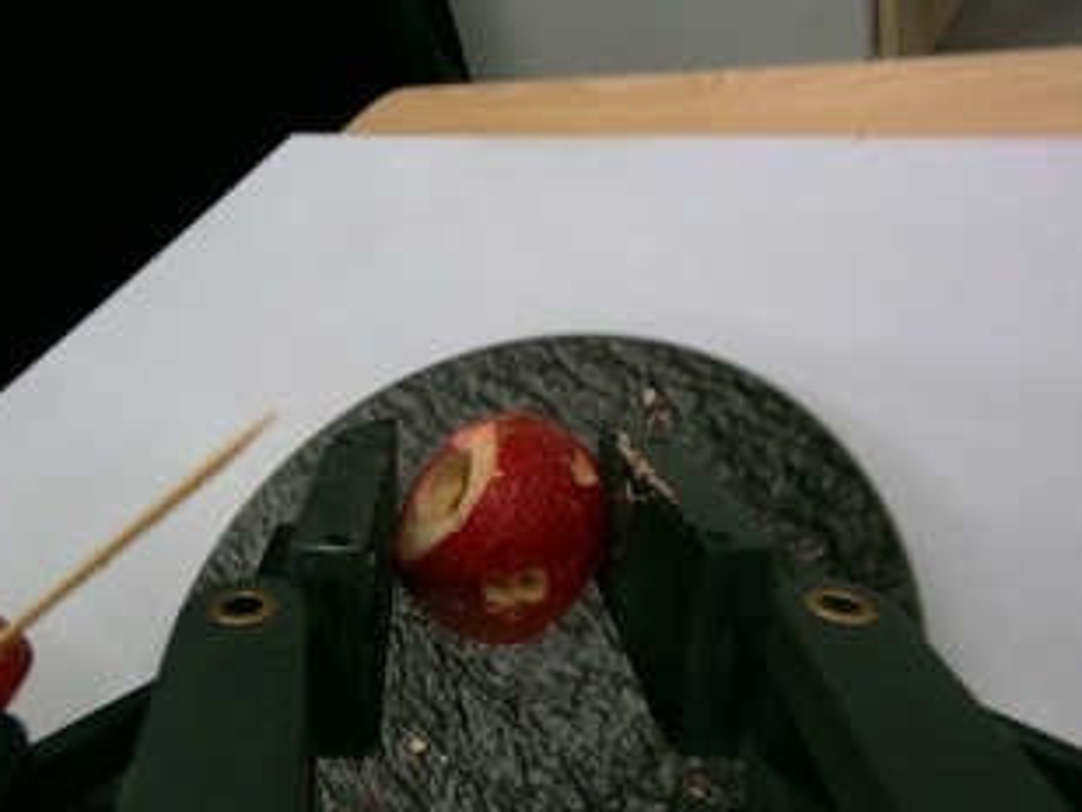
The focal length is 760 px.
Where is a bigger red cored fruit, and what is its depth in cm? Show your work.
Position in the image: (502, 523)
Endpoints: (441, 622), (568, 432)
Apparent span = √((568 - 441)² + (622 - 432)²) = 229 px
Physical span ≈ 2.8 cm
Distance = focal length × physical span / apparent span = 760 × 2.8 / 229 = 9.3 cm
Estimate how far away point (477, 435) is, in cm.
9.6
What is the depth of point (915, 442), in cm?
21.1
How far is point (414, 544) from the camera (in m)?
0.092
